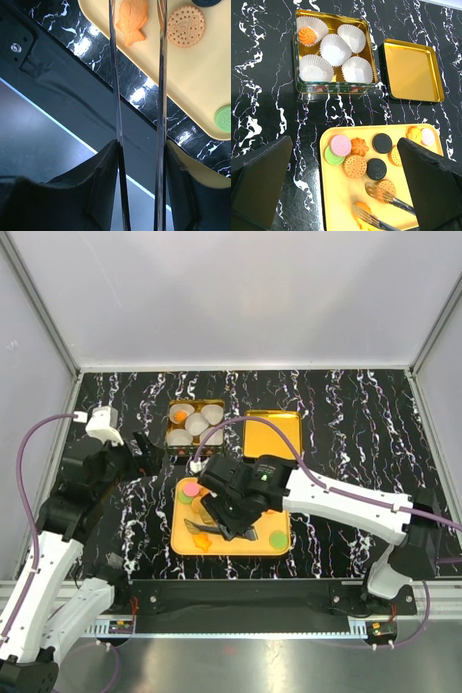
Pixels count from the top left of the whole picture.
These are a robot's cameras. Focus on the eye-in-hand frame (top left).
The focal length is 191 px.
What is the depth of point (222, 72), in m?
0.262
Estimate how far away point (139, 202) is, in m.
0.428
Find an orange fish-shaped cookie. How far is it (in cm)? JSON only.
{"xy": [132, 20], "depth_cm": 23.5}
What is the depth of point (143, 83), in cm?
29.3
